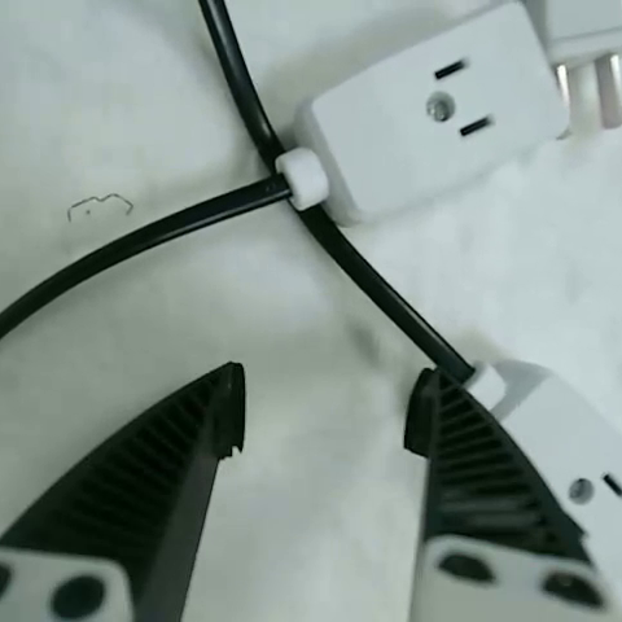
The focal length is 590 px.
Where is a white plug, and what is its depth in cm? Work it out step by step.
Location: (439, 113)
Endpoints: (325, 170), (545, 60)
Apparent size = sqrt((545 - 325)**2 + (170 - 60)**2) = 246 px
True size ~ 5.0 cm
Distance = focal length * true size / apparent size = 590 * 5.0 / 246 = 12.0 cm
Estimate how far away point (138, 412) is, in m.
0.135
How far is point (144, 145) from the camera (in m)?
0.131
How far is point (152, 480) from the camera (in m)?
0.094
